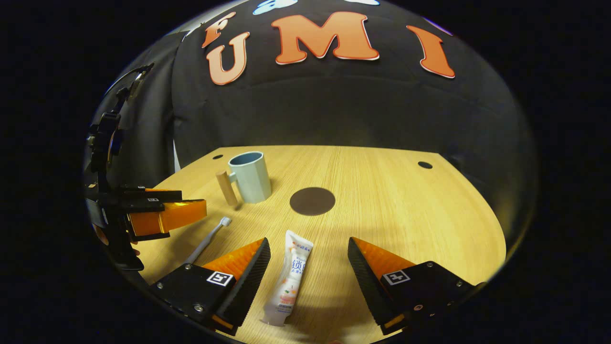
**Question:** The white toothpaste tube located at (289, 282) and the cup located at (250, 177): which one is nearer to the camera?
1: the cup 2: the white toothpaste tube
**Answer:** 2

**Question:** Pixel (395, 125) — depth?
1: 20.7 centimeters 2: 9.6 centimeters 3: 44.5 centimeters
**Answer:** 3

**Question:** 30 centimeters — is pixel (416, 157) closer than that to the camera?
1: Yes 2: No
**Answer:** 2

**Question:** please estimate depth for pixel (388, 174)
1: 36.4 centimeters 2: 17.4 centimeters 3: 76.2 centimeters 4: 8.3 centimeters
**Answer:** 1

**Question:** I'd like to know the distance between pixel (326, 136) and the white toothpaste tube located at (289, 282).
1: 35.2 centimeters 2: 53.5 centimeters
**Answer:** 2

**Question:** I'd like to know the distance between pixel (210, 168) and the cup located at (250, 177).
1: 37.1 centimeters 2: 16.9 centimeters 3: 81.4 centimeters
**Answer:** 1

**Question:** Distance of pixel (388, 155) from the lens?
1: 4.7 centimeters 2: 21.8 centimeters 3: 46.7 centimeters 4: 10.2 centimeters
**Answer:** 3

